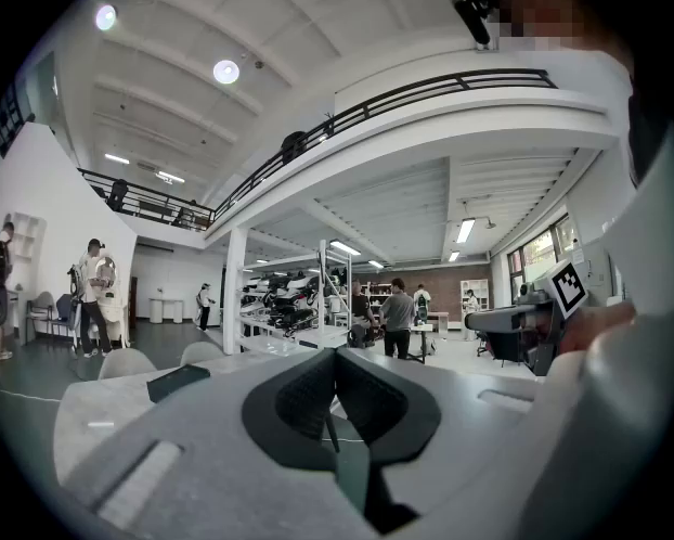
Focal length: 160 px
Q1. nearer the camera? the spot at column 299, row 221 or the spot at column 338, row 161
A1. the spot at column 338, row 161

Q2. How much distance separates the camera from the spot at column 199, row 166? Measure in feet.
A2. 16.1 feet

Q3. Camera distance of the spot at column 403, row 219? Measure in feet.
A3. 10.4 feet

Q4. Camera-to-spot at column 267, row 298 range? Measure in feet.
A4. 6.8 feet

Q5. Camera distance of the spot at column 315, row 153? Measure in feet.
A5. 5.5 feet

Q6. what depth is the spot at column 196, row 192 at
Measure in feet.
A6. 19.5 feet

